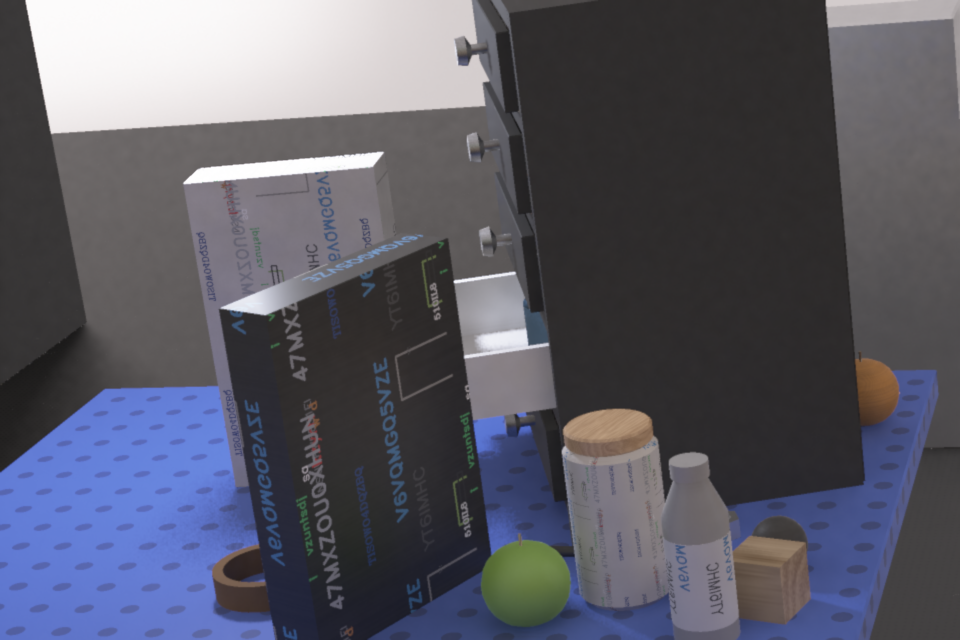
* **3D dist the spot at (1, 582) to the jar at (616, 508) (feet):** 2
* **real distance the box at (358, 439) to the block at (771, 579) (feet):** 1
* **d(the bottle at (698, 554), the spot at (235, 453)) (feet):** 2
